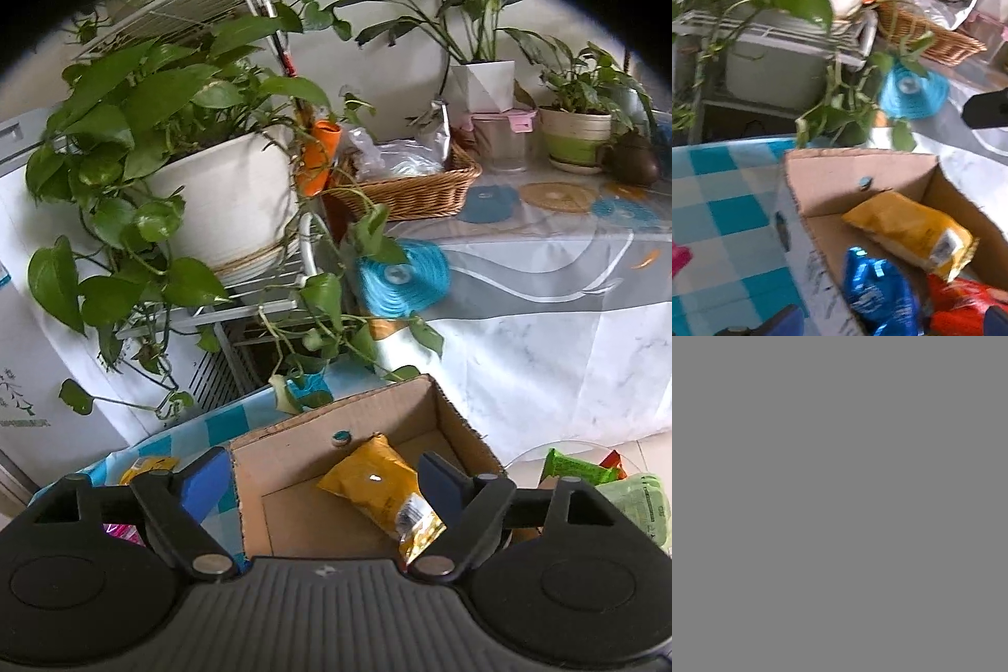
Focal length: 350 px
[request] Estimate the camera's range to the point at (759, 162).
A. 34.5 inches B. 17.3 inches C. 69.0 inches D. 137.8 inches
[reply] B. 17.3 inches
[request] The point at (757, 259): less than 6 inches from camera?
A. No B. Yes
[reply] A. No
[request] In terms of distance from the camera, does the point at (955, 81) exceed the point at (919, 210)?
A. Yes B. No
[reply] A. Yes
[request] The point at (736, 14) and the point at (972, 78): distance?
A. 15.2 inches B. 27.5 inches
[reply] A. 15.2 inches
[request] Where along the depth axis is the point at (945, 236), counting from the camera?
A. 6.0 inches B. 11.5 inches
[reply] B. 11.5 inches
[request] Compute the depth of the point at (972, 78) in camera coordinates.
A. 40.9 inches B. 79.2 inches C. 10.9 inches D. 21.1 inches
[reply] D. 21.1 inches
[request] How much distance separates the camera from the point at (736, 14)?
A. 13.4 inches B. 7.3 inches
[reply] A. 13.4 inches
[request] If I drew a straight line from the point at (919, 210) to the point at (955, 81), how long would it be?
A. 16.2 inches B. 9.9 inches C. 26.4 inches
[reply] B. 9.9 inches
